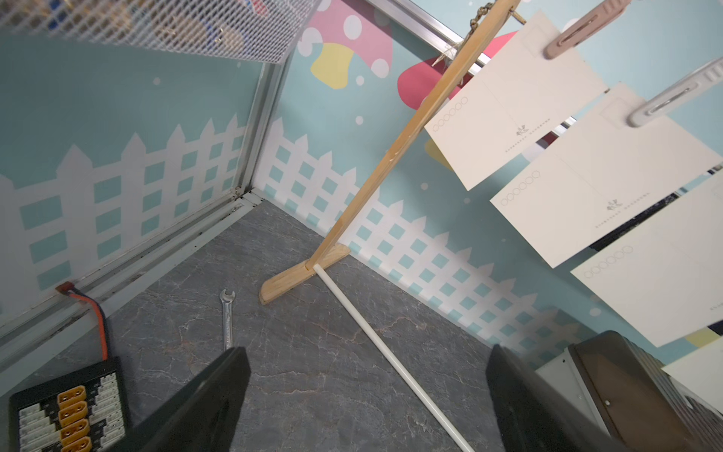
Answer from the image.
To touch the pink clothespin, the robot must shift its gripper 0.20 meters to the right, 0.13 meters up and 0.20 meters forward.
